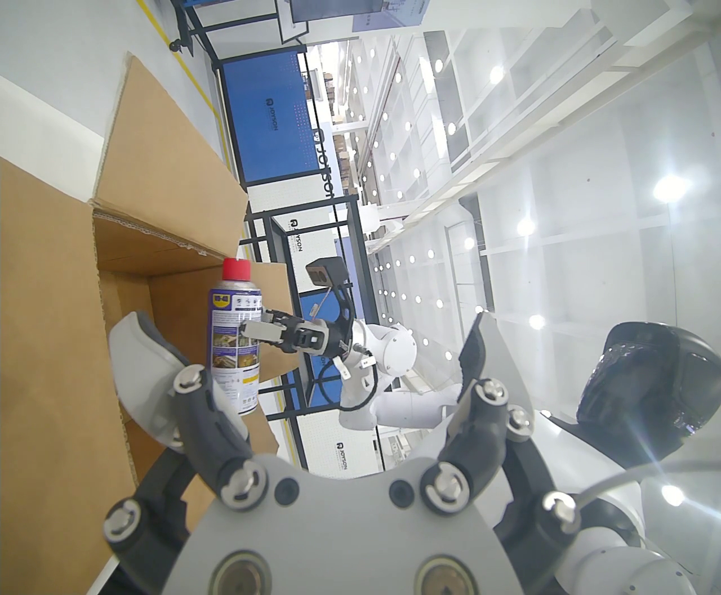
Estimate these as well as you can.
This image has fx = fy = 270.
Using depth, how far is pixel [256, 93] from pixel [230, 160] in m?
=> 0.92m.
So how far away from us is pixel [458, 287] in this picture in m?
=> 5.73m.
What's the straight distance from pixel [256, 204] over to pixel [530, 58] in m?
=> 4.34m.
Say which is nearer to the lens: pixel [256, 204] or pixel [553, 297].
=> Pixel [256, 204].
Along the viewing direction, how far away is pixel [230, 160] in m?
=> 3.16m.
